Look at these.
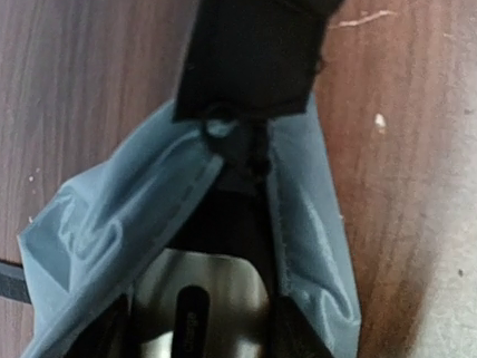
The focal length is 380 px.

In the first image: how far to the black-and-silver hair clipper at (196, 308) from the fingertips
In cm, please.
2.0 centimetres
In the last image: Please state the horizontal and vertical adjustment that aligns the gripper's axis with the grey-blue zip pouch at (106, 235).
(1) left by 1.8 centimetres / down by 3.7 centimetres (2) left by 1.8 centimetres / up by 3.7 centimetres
(2) left by 1.8 centimetres / up by 3.7 centimetres
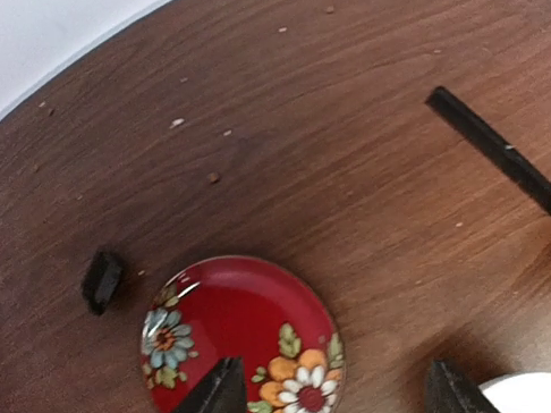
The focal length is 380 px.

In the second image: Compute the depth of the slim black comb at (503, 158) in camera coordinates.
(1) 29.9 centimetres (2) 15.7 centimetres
(1) 29.9 centimetres
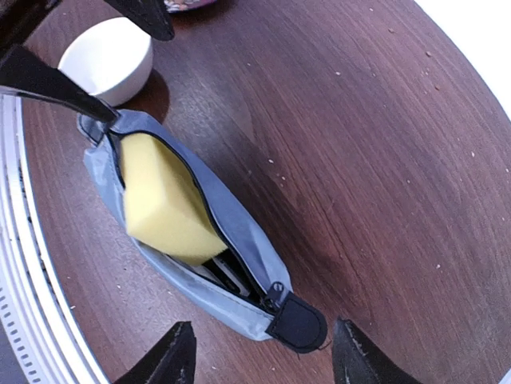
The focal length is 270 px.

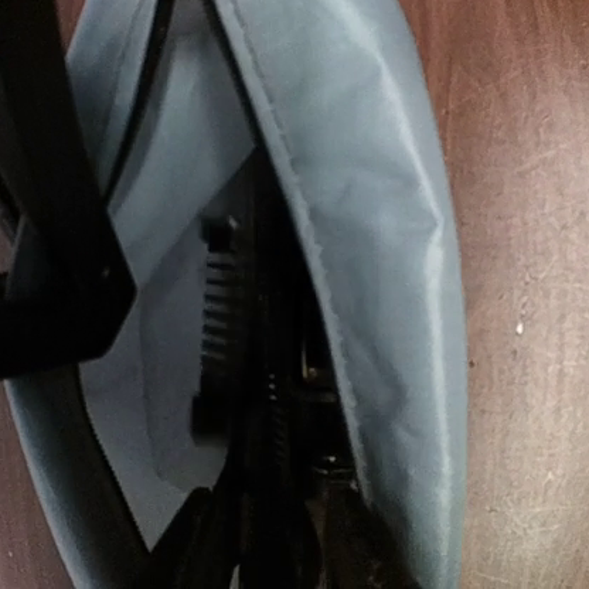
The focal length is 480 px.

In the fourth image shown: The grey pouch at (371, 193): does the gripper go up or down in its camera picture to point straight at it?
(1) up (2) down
(1) up
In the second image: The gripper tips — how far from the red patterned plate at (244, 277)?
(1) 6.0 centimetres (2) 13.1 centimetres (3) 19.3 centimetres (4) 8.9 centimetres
(3) 19.3 centimetres
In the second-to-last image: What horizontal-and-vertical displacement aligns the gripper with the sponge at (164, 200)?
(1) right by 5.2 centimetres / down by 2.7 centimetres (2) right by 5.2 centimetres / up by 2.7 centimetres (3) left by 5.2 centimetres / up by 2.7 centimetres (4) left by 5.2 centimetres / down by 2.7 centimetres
(3) left by 5.2 centimetres / up by 2.7 centimetres
